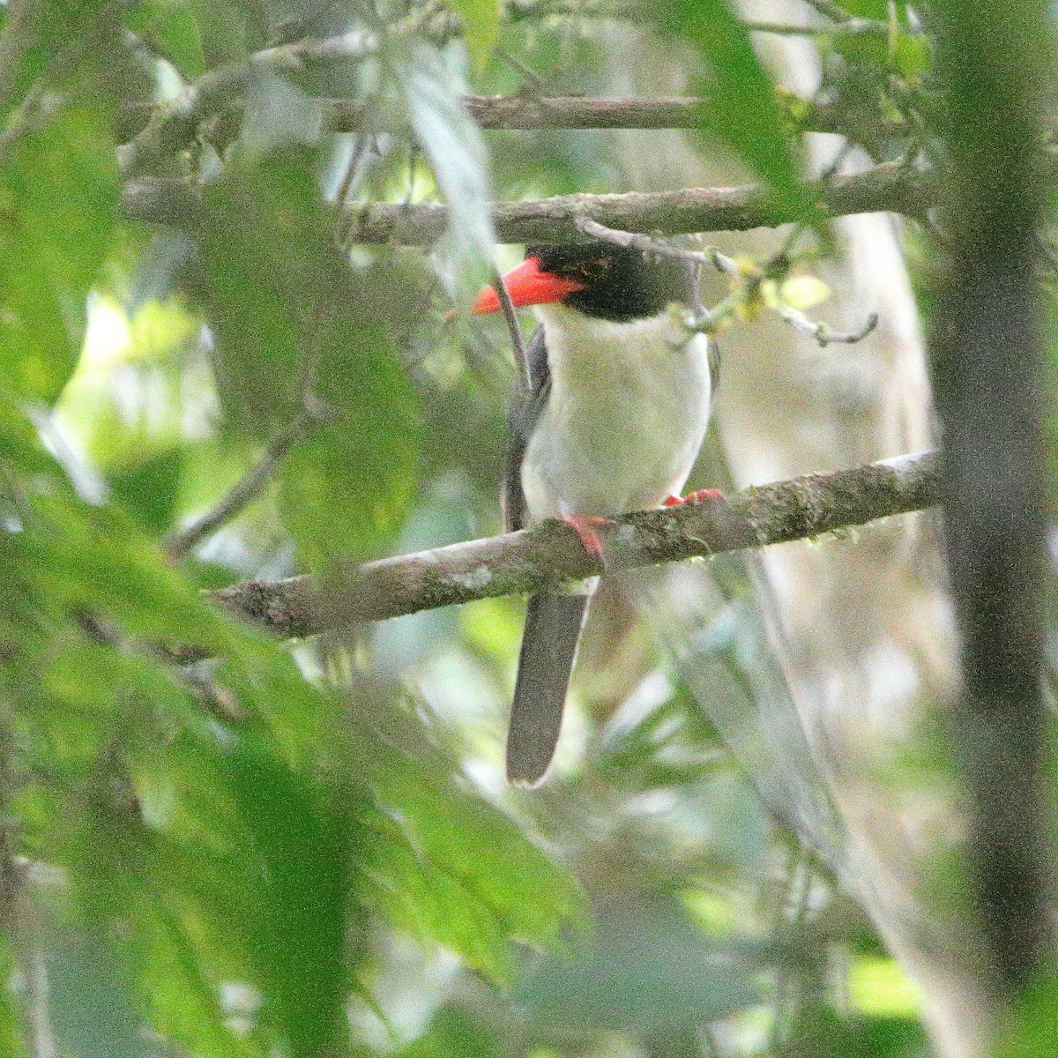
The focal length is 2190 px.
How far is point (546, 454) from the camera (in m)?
0.953
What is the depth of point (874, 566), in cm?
97.2
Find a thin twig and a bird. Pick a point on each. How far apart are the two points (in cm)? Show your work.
Thin twig: at (571, 559), depth ≈ 79.1 cm
Bird: at (594, 435), depth ≈ 93.3 cm
Difference in the image plane ≈ 5.2 cm
Depth difference = 93.3 − 79.1 = 14.2 cm
Distance = √(difference in the image plane² + depth difference²) = √(5.2² + 14.2²) = 15.1 cm
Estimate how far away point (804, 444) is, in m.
1.012
